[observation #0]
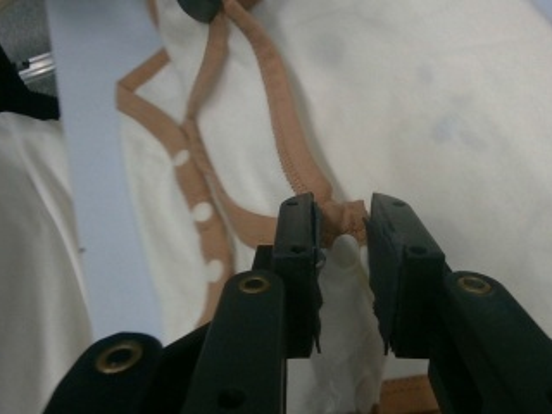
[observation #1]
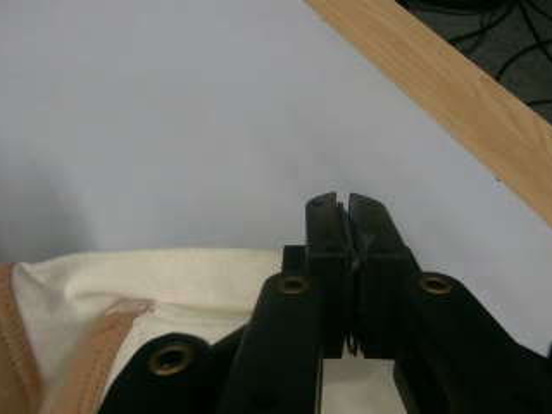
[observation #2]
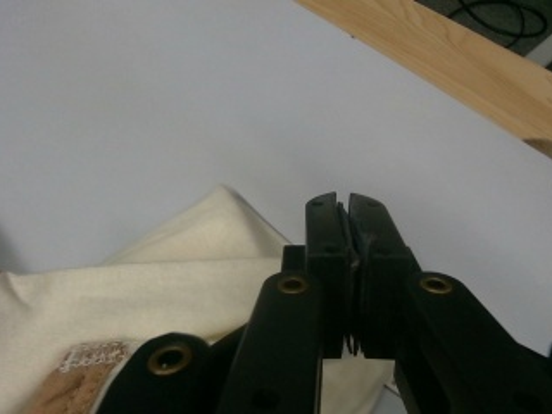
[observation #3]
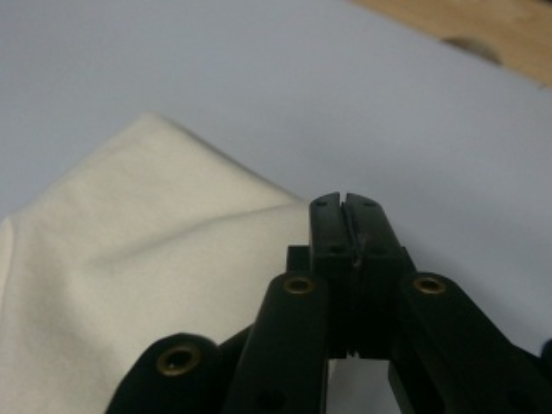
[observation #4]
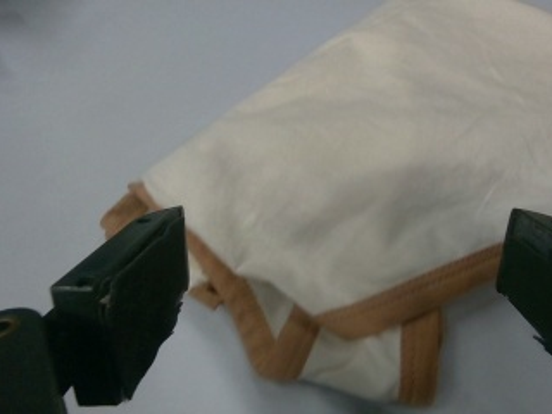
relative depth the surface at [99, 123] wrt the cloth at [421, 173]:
0.088 metres.
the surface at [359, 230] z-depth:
0.134 metres.
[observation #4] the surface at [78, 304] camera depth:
0.063 metres.
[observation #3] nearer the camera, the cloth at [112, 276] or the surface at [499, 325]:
The surface at [499, 325].
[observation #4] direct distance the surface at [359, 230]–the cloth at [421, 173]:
0.033 metres.
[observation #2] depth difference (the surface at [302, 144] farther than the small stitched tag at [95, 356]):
0.061 metres.
